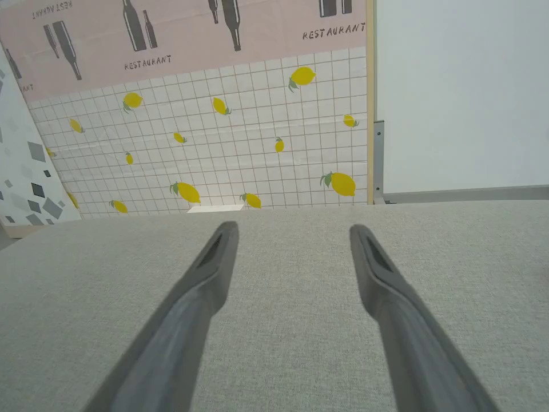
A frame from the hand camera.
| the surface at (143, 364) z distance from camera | 57 mm. |
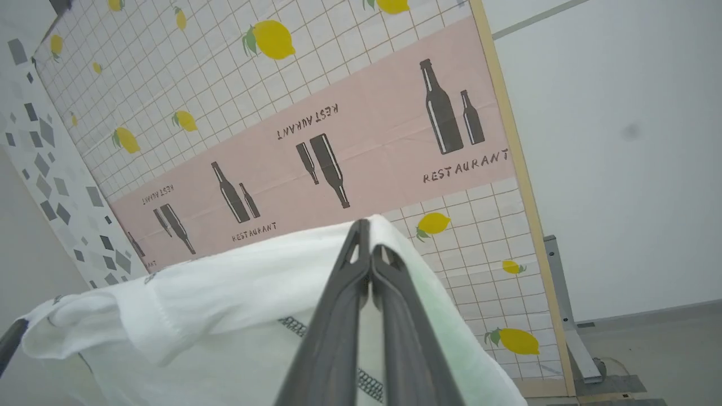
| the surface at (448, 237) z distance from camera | 629 mm. |
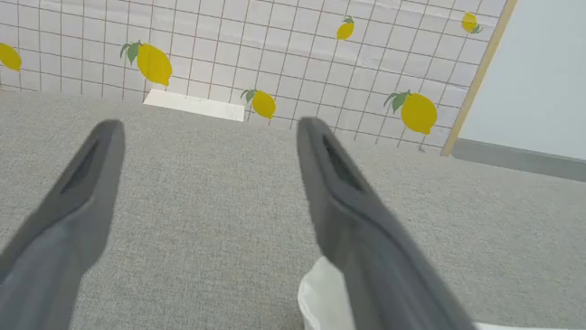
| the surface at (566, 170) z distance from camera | 1378 mm. |
